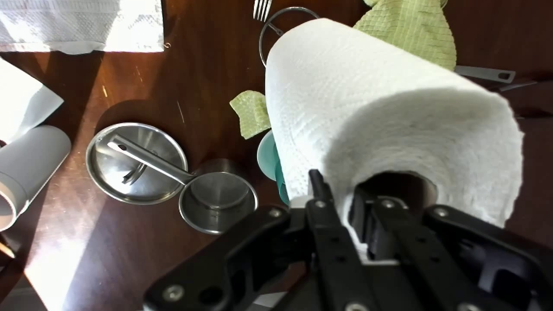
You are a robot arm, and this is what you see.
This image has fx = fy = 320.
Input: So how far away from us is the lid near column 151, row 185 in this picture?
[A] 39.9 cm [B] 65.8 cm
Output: B
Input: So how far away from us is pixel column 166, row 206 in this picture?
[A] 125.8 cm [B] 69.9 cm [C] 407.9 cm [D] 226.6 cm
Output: B
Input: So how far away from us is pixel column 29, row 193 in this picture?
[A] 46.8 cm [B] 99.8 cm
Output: A
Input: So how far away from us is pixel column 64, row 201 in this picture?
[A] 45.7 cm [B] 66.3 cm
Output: B
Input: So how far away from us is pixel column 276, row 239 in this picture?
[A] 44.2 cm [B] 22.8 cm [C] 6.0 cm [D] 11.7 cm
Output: D
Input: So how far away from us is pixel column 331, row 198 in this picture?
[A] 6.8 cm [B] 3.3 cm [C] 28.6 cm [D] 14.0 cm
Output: D
